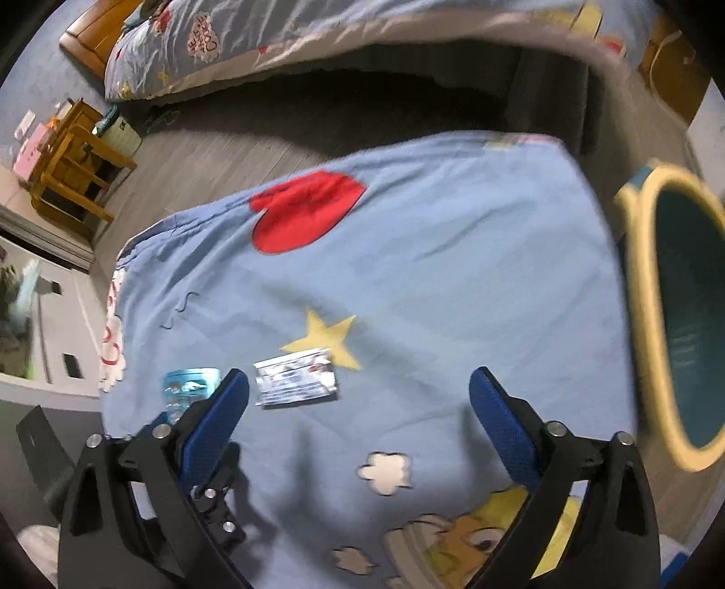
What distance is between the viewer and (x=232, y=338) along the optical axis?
0.193 metres

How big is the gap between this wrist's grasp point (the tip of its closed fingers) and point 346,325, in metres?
0.047

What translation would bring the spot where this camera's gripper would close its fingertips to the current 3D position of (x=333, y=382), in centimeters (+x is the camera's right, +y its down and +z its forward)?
(-1.6, 1.4, 3.1)

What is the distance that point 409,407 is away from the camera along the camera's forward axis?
0.150 metres

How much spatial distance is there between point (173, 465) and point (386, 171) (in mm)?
204

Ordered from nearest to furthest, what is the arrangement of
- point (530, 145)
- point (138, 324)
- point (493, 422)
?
point (493, 422) → point (530, 145) → point (138, 324)

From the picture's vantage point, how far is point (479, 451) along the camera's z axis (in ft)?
0.432

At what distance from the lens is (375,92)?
53.9 cm

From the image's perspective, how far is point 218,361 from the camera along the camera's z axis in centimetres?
19.1

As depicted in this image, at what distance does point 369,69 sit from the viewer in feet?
1.209

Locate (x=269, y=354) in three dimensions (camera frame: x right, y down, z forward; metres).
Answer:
(-0.061, 0.039, 0.182)

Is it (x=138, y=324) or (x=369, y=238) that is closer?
(x=369, y=238)

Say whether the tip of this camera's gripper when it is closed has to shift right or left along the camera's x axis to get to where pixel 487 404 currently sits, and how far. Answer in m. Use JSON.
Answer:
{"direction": "right", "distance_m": 0.049}

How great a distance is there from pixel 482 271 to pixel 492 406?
9.1 centimetres

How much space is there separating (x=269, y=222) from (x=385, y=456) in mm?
180

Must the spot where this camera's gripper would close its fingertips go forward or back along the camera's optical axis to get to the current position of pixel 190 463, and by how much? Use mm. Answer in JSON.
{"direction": "back", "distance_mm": 71}

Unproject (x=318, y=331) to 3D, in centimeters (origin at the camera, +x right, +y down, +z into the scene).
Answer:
(-2.6, 2.2, 17.6)

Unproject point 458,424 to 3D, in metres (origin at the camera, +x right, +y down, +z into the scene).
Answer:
(0.056, 0.072, 0.140)

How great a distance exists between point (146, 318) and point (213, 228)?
0.123m

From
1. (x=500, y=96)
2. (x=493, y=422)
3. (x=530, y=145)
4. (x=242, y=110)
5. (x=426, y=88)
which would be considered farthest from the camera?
(x=242, y=110)

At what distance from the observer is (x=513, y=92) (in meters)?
0.256

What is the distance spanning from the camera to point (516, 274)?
0.151 m

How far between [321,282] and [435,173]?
111 millimetres

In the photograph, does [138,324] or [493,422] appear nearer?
[493,422]

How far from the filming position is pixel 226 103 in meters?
0.712

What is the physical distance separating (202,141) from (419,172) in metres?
0.847

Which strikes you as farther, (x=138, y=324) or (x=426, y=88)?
(x=426, y=88)
